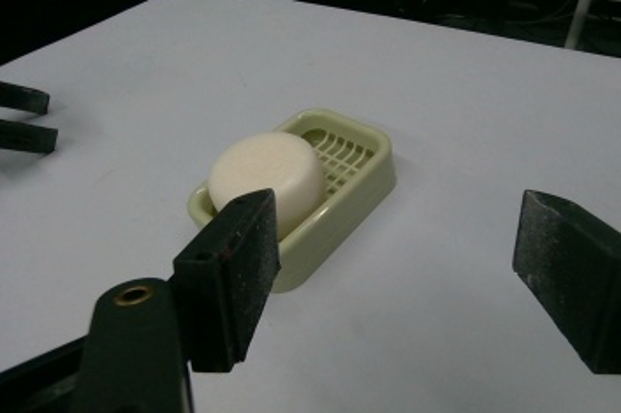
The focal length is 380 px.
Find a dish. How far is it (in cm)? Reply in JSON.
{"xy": [363, 178], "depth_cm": 23.0}
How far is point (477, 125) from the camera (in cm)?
29.8
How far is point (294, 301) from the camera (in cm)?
21.6
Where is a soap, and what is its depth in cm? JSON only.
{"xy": [266, 176], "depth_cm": 21.0}
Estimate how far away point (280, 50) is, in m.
0.421
